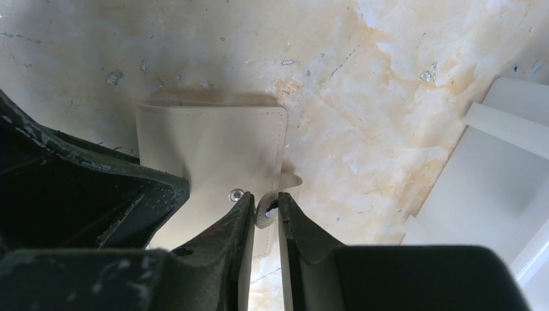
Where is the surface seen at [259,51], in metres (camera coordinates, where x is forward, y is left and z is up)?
(0.142, 0.008, 0.054)

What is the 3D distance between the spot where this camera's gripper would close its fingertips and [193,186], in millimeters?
39

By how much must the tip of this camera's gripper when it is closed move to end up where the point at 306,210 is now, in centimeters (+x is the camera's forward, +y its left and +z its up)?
(4.7, -2.6, -1.6)

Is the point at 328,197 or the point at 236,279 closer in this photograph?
the point at 236,279

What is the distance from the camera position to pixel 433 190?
20.8 cm

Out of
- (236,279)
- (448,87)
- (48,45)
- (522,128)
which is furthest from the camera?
(448,87)

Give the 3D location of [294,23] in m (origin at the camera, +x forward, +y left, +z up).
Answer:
(0.139, -0.010, 0.067)

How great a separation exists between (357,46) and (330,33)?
17 mm

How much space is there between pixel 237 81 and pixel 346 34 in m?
0.063

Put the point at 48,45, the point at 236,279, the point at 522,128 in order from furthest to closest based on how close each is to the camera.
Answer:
the point at 522,128, the point at 48,45, the point at 236,279

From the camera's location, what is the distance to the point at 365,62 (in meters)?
0.156

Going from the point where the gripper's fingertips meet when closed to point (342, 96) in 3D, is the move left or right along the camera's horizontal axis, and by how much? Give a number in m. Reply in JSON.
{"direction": "right", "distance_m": 0.043}

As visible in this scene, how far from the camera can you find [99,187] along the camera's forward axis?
9.2cm

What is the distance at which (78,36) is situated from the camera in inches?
4.89

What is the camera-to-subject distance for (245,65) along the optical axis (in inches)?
5.66

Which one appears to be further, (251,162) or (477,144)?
(477,144)

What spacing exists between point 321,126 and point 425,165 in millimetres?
88

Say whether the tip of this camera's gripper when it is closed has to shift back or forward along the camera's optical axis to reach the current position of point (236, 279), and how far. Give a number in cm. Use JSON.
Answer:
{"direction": "back", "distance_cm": 7.7}

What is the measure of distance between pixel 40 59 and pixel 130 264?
14.1 centimetres

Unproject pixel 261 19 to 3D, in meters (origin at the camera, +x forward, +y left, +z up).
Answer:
(0.136, 0.006, 0.067)

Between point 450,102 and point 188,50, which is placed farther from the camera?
point 450,102

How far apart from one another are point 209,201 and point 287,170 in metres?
0.052

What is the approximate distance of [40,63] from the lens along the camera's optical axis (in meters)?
0.126

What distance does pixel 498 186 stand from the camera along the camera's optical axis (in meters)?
0.160

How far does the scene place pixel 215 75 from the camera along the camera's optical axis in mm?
143

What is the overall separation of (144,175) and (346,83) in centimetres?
11.6

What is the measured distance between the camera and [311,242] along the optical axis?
8.1 cm
